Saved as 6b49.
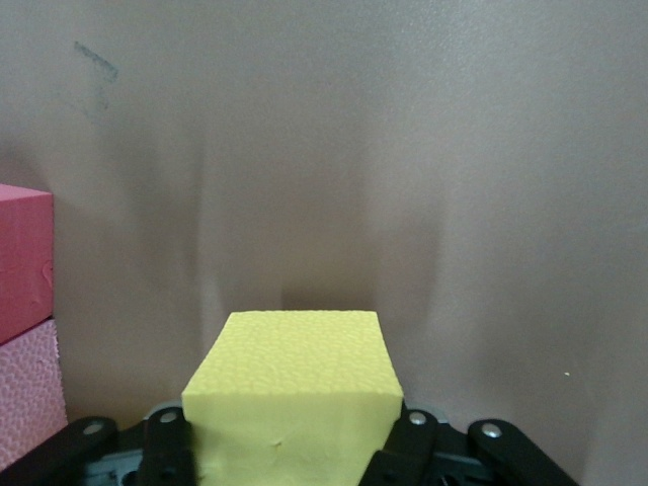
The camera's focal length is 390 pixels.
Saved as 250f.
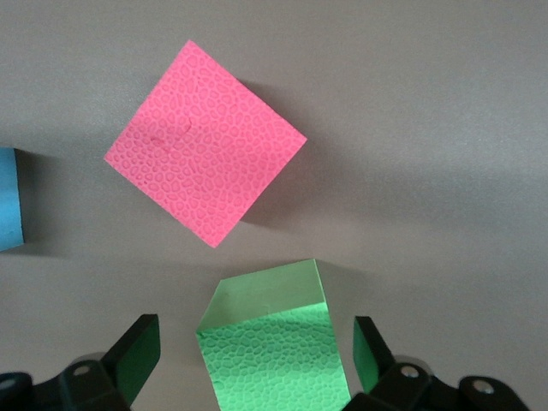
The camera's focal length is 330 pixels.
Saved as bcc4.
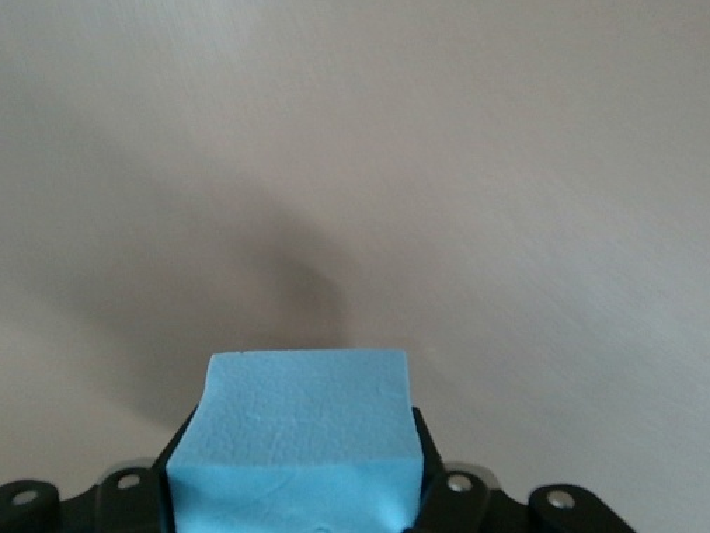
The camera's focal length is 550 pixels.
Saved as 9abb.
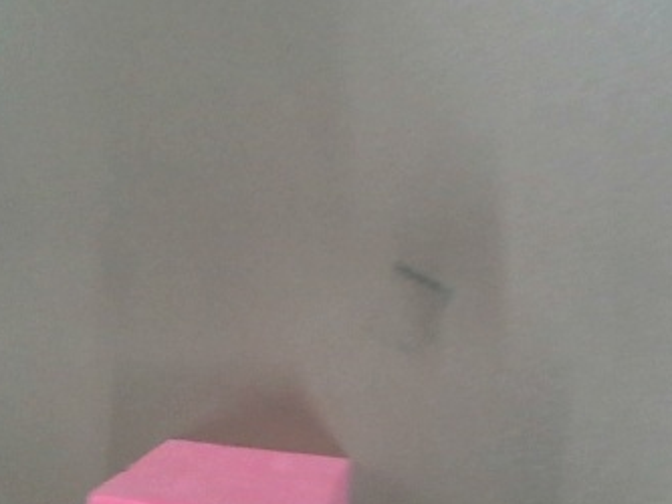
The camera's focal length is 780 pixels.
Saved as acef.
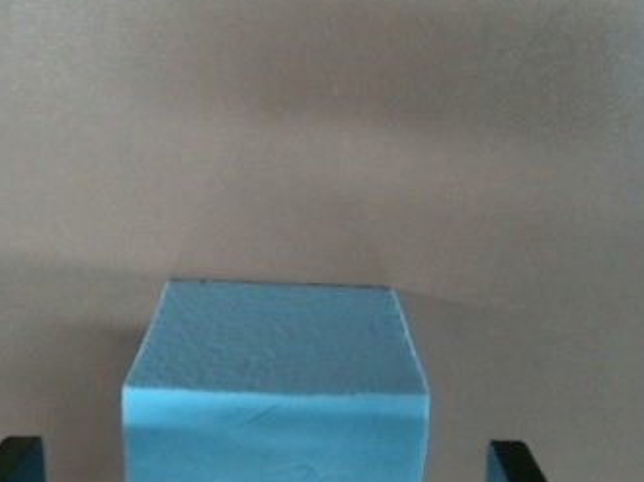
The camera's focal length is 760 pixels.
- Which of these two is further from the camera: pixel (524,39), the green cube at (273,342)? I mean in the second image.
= pixel (524,39)
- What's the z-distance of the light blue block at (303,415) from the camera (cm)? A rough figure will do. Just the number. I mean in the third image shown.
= 13
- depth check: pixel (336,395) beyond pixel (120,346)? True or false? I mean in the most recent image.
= false
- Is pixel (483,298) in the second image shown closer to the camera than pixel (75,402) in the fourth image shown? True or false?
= true
